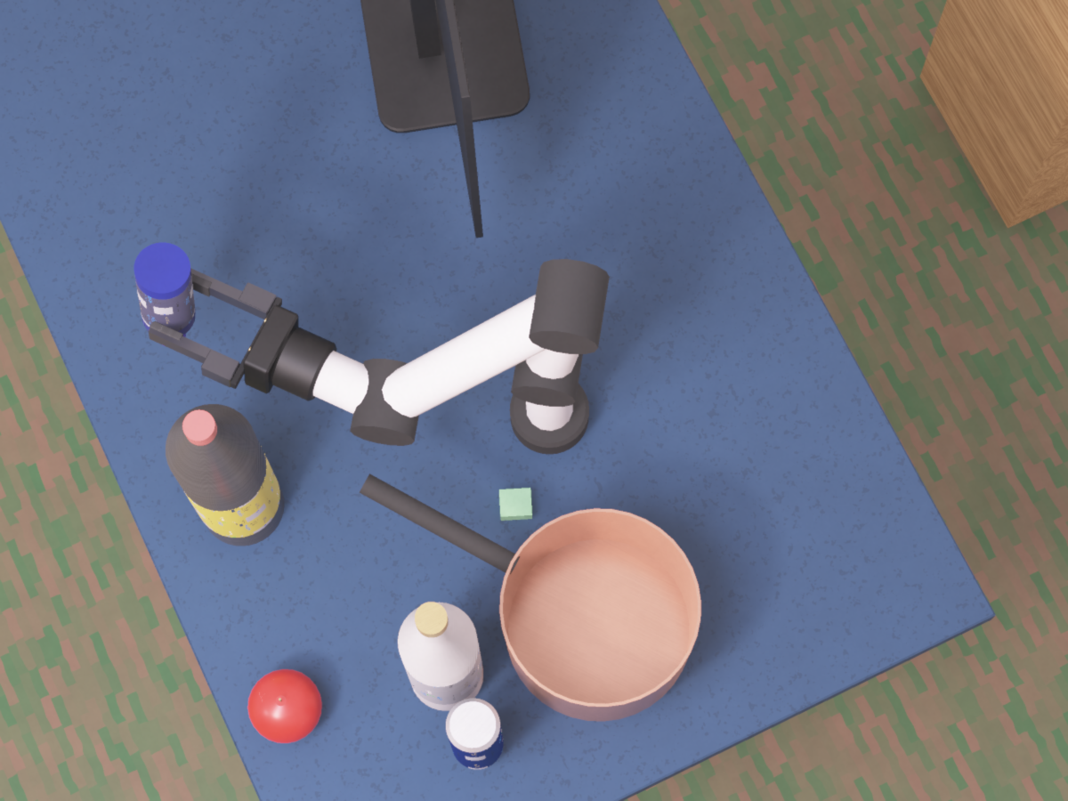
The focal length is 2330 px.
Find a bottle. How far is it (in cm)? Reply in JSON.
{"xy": [165, 287], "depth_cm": 222.5}
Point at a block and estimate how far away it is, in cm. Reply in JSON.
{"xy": [515, 504], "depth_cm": 244.2}
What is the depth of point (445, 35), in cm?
229.8
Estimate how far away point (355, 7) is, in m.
2.625
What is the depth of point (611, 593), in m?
2.427
